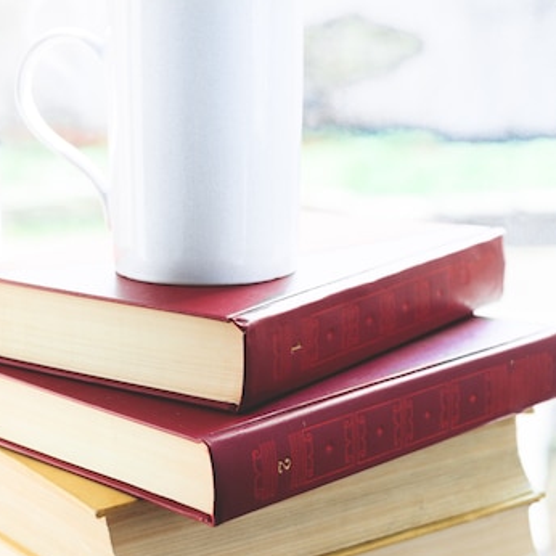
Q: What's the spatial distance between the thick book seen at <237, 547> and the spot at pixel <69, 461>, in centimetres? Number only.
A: 6.6
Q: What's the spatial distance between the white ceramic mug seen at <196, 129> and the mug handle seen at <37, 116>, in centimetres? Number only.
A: 7.7
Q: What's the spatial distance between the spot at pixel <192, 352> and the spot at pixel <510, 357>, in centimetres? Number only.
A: 13.3
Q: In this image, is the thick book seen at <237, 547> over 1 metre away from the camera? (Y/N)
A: N.
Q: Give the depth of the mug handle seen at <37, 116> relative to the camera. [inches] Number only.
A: 28.4
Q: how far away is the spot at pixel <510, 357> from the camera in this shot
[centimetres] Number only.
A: 72.4
